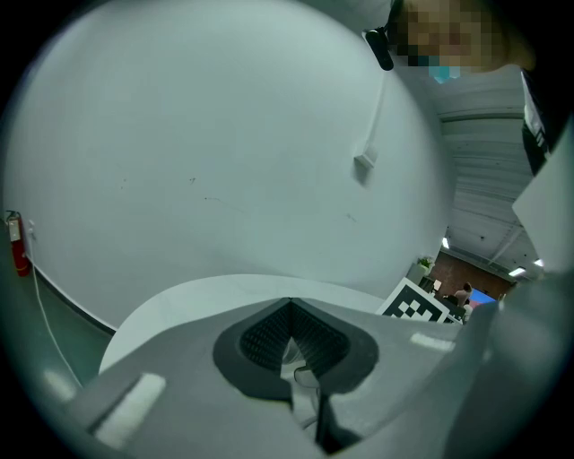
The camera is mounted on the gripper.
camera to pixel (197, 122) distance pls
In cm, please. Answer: approximately 27.3 centimeters
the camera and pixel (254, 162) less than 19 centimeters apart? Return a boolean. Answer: false
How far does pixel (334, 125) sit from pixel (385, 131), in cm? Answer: approximately 31.5 centimeters
